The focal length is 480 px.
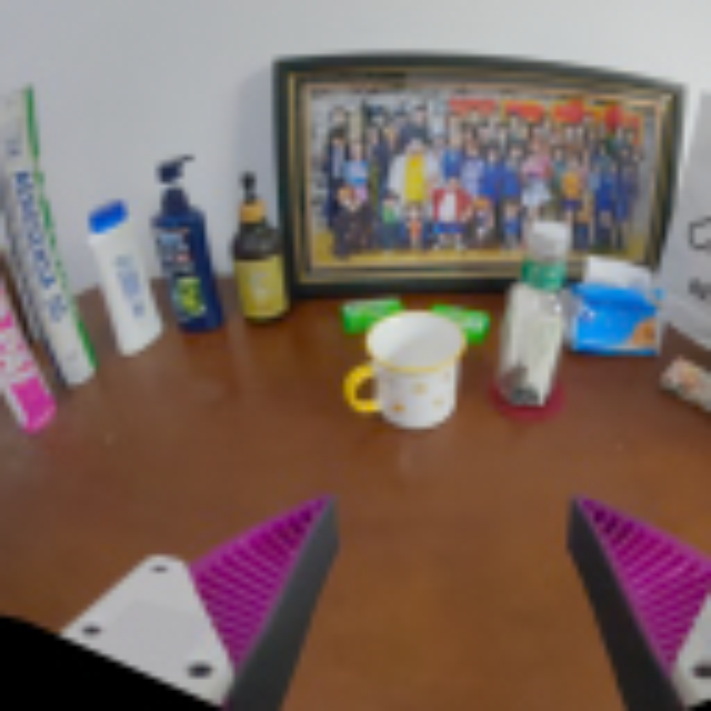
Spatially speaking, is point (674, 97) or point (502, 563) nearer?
point (502, 563)

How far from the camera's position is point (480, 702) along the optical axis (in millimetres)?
277

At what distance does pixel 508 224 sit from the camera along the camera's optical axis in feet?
2.15

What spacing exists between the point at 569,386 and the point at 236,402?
15.36 inches

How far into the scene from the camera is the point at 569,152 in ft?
1.97

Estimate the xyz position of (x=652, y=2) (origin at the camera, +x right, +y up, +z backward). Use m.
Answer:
(0.429, 0.551, -0.493)

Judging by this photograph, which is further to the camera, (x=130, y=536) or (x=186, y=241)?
(x=186, y=241)

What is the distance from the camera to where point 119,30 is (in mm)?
550

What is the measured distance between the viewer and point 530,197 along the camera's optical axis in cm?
63.6

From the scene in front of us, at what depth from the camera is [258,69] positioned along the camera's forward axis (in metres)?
0.60

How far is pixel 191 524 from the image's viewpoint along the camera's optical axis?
42.3 cm

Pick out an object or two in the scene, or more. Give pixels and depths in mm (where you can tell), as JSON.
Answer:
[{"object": "clear plastic bottle", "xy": [536, 324]}, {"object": "brown wooden table", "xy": [391, 536], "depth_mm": 404}]

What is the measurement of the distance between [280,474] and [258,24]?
588 millimetres

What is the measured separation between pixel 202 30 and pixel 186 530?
0.64 m

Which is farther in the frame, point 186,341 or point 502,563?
point 186,341

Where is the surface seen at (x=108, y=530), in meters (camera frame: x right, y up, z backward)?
(-0.256, -0.174, -0.414)

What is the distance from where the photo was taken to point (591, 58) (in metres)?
0.57

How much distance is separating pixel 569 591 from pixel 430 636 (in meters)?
0.12
